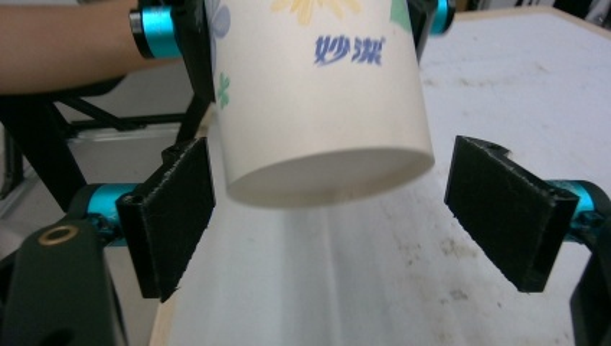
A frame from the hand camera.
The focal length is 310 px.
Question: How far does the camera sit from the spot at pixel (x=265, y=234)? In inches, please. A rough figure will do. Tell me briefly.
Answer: Maybe 8 in.

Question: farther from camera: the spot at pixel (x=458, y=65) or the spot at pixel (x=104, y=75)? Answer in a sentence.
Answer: I'd go with the spot at pixel (x=458, y=65).

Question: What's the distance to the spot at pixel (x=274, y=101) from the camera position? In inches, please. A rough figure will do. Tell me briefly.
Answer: Maybe 3 in.

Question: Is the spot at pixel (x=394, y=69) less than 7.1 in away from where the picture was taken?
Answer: Yes.

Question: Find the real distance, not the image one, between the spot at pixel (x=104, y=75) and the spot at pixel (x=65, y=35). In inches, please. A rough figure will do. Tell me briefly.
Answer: Approximately 2 in.

